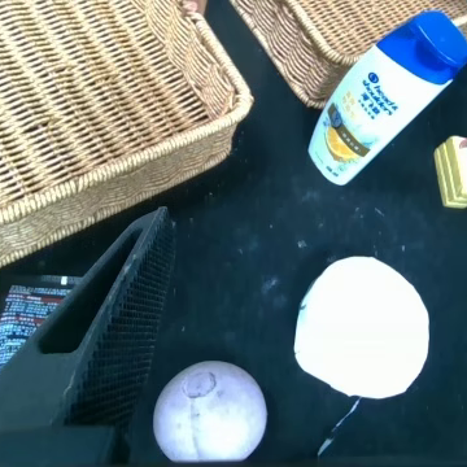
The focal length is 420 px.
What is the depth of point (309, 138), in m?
0.397
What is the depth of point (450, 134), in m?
0.466
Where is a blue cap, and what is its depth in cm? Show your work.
Pixel: (427, 46)
Edge pixels: (403, 23), (454, 74)
Size in the image = √((454 − 403)² + (74 − 23)²) = 72 px
Physical size ≈ 4.7 cm
Distance = focal length × physical size ÷ size in the image = 420 × 4.7 ÷ 72 = 27.4 cm
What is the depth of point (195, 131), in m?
0.282
